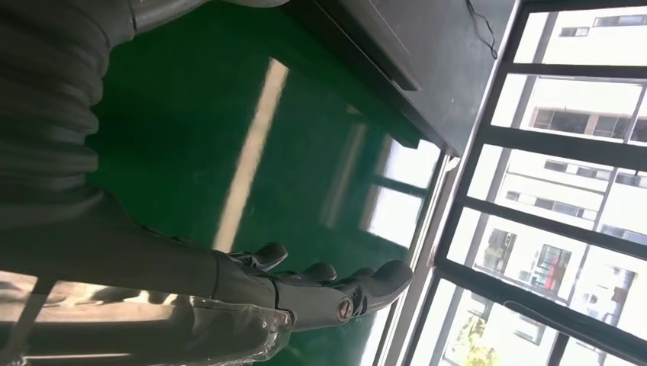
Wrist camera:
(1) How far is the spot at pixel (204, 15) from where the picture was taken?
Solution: 10.9 inches.
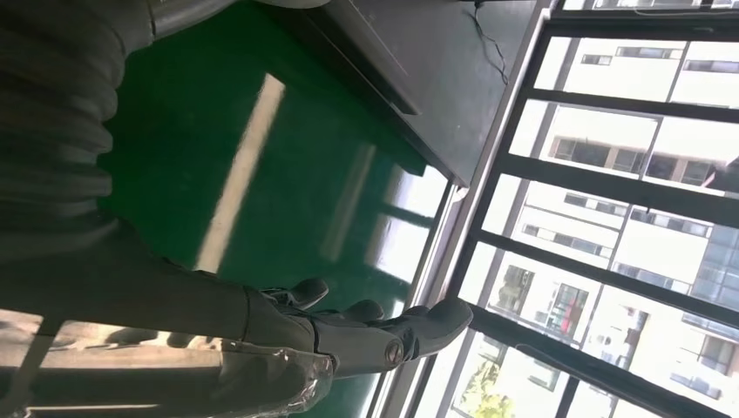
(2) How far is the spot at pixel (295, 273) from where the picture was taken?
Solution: 18.9 inches.
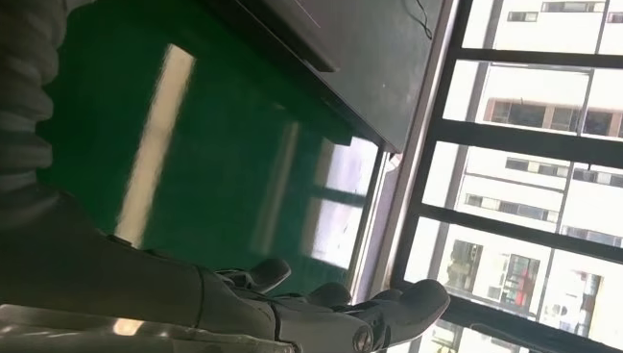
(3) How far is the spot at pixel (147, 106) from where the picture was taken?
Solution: 14.2 inches.
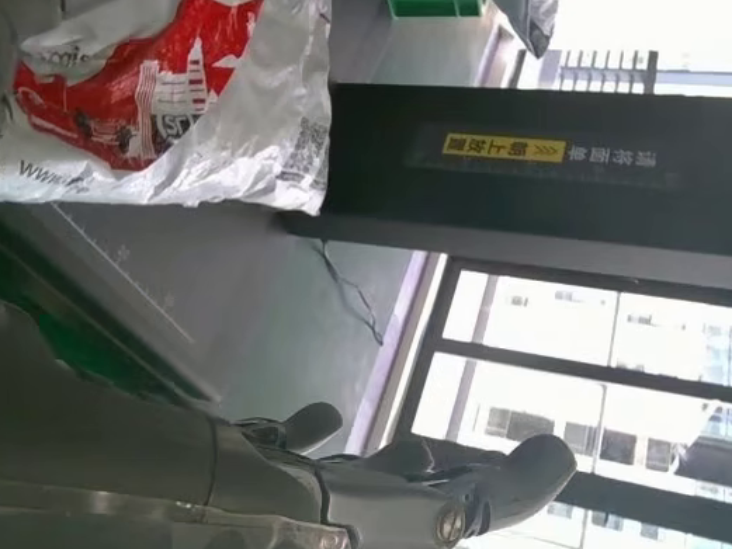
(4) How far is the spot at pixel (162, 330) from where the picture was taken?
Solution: 15.2 inches.
